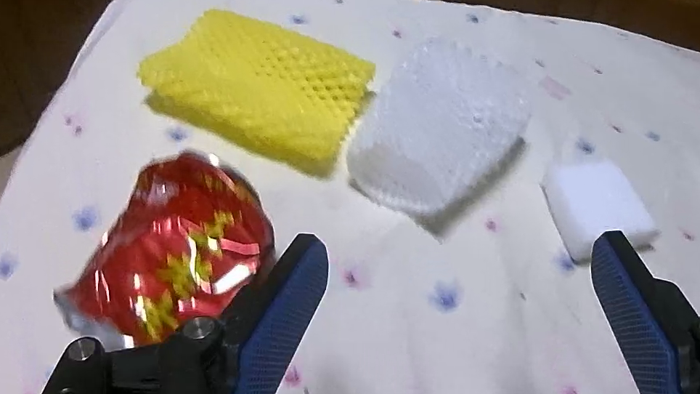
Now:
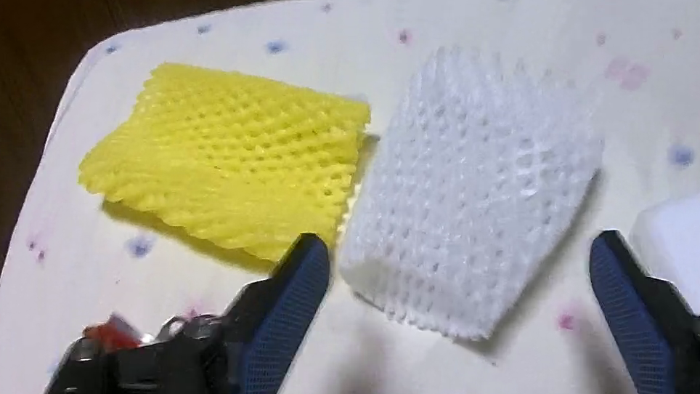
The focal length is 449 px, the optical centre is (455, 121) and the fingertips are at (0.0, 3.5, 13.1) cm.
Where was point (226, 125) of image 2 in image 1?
[266, 58]
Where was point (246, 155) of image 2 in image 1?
[279, 82]
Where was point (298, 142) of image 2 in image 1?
[320, 81]
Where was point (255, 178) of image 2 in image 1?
[284, 97]
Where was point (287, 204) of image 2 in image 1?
[309, 116]
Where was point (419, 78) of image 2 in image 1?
[414, 53]
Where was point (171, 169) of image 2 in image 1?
[218, 80]
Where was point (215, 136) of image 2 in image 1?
[256, 64]
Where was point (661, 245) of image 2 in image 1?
[563, 192]
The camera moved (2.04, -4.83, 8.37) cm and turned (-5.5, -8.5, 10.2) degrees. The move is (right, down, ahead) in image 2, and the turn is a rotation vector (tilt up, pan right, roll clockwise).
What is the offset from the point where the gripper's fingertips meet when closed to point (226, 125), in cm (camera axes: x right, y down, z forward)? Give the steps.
In image 1: (266, 58)
Lens distortion: large, but it mostly cancels out here
Without the rotation = (266, 58) rotated by (5.5, 8.5, -10.2) degrees = (327, 46)
Shift in x = 327 − 226 = 101 px
Pixels from centre = 327 − 455 = -128 px
Depth = (focal length × move right − pixels from centre × move ahead) / shift = (449 × 2.04 − (-128) × 8.37) / 101 = (915.96 − (-1071.36)) / 101 = 1987.32 / 101 = 19.7 cm
Right of the camera ≈ -11.1 cm
Down from the camera ≈ 0.2 cm
From the fingertips = (right, down, depth) − fingertips = (-11.1, 0.2, 19.7) − (0.0, 3.5, 13.1) = (-11.1, -3.3, 6.6) cm
If I closed now, would that point be between the fingertips? no
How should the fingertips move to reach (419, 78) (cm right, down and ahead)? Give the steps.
In image 1: (414, 53)
Lens distortion: small
Without the rotation = (414, 53) rotated by (5.5, 8.5, -10.2) degrees = (465, 11)
Shift in y = 11 − 78 = -67 px
Pixels from centre = 11 − 121 = -110 px
Depth = (focal length × move down − pixels from centre × move ahead) / shift = (449 × (-4.83) − (-110) × 8.37) / (-67) = (-2168.67 − (-920.7)) / (-67) = -1247.97 / (-67) = 18.6 cm
Right of the camera = (x − centre x) × depth / focal length = (419 − 455) × 18.6 / 449 = -1.5 cm
Down from the camera = (y − centre y) × depth / focal length = (78 − 121) × 18.6 / 449 = -1.8 cm
From the fingertips = (right, down, depth) − fingertips = (-1.5, -1.8, 18.6) − (0.0, 3.5, 13.1) = (-1.5, -5.3, 5.5) cm
If I closed now, would that point be between the fingertips? no
